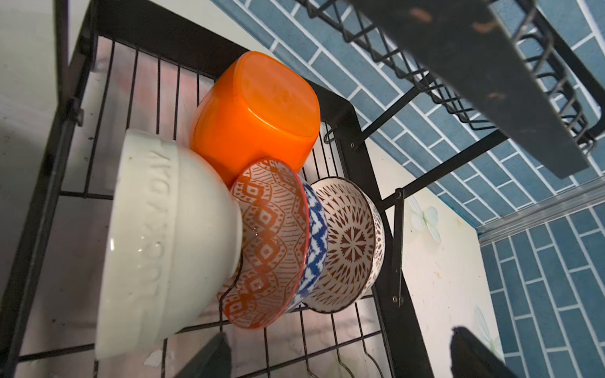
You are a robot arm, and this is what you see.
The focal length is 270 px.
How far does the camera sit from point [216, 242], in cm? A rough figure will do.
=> Roughly 15 cm from the viewpoint.
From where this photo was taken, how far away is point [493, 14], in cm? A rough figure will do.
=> Close to 6 cm.
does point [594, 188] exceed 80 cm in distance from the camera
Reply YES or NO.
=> NO
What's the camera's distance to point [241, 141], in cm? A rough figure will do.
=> Roughly 23 cm.
